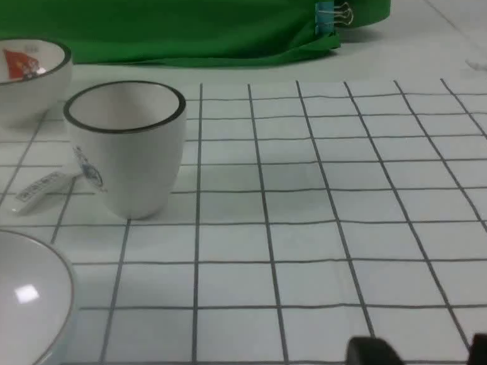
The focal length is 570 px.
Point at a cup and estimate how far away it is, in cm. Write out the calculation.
Position in the image: (125, 115)
Opposite edges: (124, 81), (124, 217)
Size in the image = 217 - 81 = 136 px
Real size ≈ 9.5 cm
Distance from the camera = focal length · real size / size in the image = 570 · 9.5 / 136 = 39.8 cm
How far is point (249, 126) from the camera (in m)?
0.517
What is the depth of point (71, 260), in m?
0.368
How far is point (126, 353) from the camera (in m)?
0.307
